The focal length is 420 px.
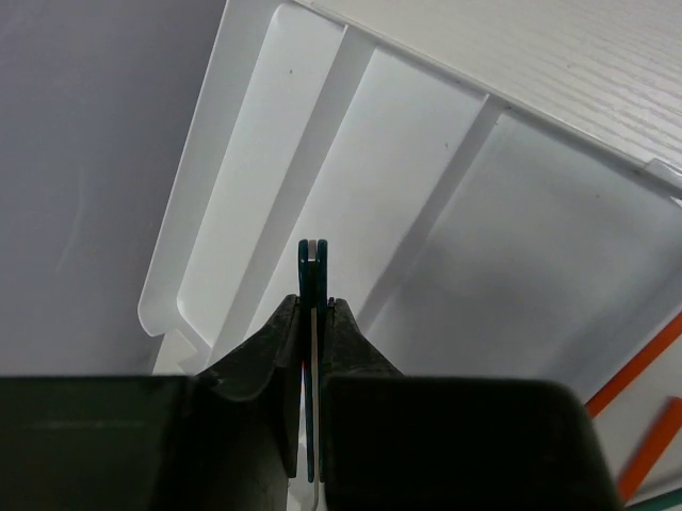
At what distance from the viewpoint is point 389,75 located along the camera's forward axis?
226mm

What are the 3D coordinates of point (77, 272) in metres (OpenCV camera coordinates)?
(-0.198, 0.010, 0.322)

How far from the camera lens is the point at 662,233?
0.570 ft

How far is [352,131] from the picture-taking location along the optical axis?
244 mm

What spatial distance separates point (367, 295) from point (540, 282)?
9.7 centimetres

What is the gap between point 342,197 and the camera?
255 mm

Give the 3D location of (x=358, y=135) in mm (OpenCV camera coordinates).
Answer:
(15, -72, 242)

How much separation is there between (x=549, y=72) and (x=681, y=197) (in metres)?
0.08

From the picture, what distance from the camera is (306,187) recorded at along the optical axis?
0.26 m

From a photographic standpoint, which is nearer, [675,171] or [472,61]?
[675,171]

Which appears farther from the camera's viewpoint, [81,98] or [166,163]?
[166,163]

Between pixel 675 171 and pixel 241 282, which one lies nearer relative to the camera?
pixel 675 171

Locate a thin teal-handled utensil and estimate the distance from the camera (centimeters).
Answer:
(311,267), 12.5 centimeters

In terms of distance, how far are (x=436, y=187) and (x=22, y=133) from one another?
0.23m

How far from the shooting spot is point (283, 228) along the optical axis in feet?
0.90

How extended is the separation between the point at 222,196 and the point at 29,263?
0.14 meters

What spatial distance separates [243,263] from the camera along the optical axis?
0.31 meters

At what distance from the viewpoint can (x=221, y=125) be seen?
28.3 centimetres
